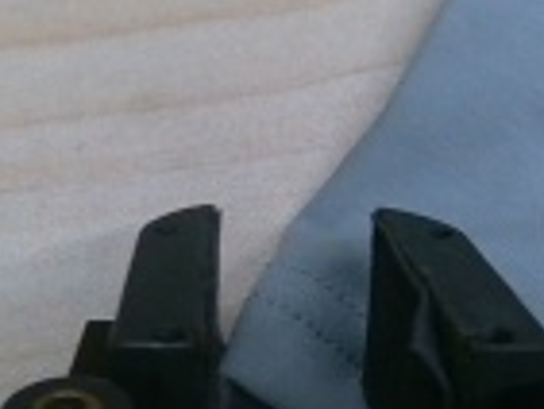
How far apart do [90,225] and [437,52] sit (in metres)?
0.062

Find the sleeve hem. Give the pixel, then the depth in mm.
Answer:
[302,329], 99 mm

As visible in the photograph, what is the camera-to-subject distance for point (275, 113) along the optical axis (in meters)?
0.130

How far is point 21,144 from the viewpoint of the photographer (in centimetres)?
12.5

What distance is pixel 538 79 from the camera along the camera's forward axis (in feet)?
0.448

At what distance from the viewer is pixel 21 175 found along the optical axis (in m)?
0.123

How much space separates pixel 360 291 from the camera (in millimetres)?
102

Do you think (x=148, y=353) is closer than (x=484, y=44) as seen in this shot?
Yes

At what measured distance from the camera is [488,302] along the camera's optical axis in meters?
0.078

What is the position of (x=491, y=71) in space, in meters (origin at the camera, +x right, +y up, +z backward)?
(0.035, 0.021, -0.136)

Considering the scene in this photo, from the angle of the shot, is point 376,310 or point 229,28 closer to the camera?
point 376,310

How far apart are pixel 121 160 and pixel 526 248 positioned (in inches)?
2.31

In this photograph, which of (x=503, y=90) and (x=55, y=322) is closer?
(x=55, y=322)

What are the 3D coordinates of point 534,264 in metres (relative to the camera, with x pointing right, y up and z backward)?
(0.033, -0.008, -0.108)

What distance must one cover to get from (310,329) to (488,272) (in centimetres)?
2.3

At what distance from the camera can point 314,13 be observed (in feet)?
0.453

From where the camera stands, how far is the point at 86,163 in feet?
0.408

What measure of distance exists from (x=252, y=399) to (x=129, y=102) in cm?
5.4
